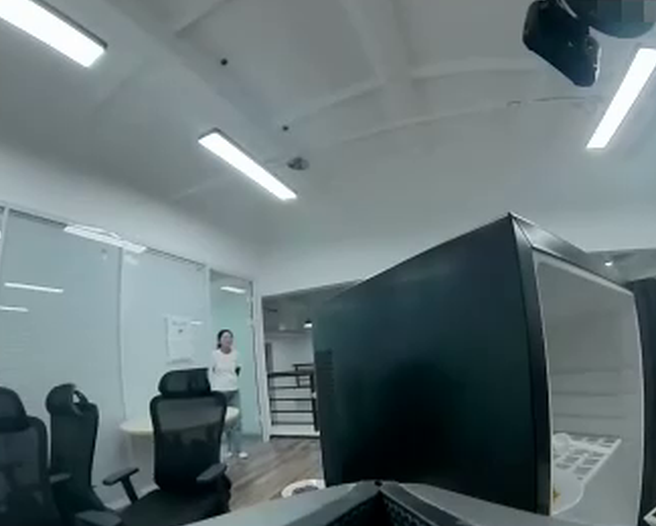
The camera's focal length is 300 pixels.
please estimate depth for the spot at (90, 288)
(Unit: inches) About 95.1 inches
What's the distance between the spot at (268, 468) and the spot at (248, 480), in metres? About 0.349 metres
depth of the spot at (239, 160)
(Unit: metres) About 2.663 metres
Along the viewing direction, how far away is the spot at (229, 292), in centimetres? About 426.3 centimetres
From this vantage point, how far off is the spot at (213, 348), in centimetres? About 360.9 centimetres
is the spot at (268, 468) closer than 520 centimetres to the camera Yes
